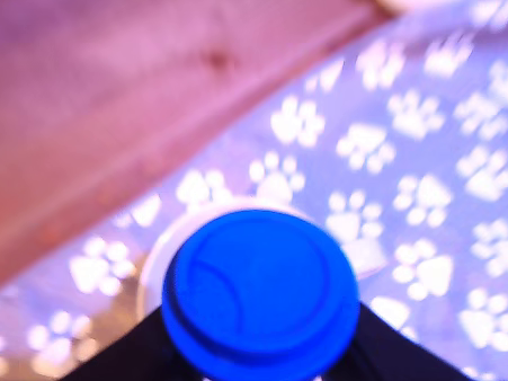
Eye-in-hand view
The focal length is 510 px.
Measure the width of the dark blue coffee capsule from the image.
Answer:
1.3 inches
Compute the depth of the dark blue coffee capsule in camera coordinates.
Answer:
3.3 inches
